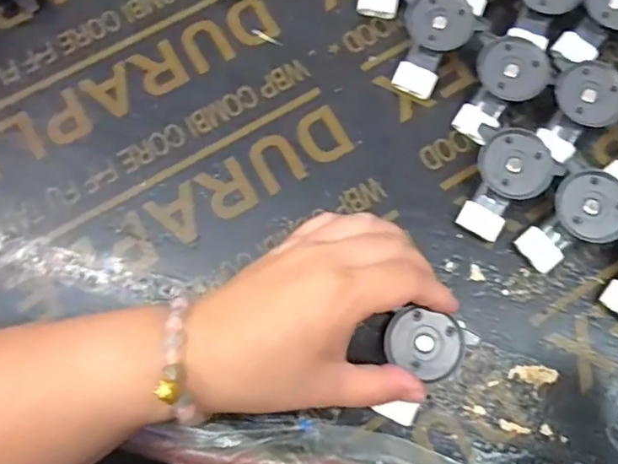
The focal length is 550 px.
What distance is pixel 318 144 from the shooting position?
359 millimetres

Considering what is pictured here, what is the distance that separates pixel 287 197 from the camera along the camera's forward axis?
1.167 ft

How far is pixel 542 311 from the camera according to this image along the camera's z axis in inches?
12.90

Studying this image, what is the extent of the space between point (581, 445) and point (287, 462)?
0.169m

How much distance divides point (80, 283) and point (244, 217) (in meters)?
0.105

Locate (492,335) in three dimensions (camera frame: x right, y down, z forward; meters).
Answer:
(0.111, 0.062, 0.326)

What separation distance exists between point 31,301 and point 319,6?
0.268 metres

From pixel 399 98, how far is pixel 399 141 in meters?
0.031

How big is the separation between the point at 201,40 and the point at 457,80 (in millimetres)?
178

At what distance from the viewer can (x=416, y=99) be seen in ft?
1.186

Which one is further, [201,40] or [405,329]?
[201,40]

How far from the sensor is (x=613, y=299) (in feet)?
1.048

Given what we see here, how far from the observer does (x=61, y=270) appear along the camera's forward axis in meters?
0.350

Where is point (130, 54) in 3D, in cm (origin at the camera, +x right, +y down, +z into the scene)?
(-12.1, -12.2, 38.0)

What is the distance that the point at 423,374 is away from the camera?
0.301m

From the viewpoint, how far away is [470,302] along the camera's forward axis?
0.333m

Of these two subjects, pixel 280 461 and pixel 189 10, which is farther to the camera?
pixel 189 10

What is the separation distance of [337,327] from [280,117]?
0.532 feet

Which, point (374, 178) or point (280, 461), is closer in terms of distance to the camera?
point (280, 461)

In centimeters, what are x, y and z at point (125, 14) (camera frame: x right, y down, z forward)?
(-12.6, -15.1, 38.5)

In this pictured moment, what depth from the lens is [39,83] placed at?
37.8cm
